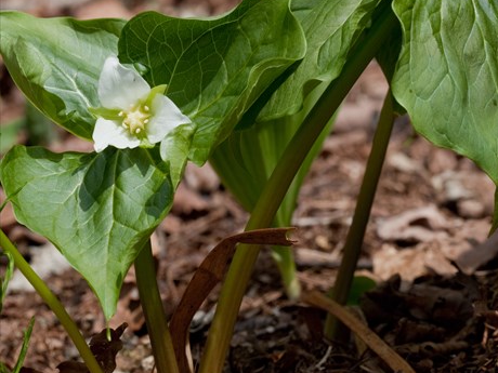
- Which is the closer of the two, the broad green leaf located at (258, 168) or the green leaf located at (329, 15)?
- the green leaf
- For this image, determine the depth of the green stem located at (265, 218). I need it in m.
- 0.589m
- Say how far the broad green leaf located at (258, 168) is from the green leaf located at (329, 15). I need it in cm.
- 12.2cm
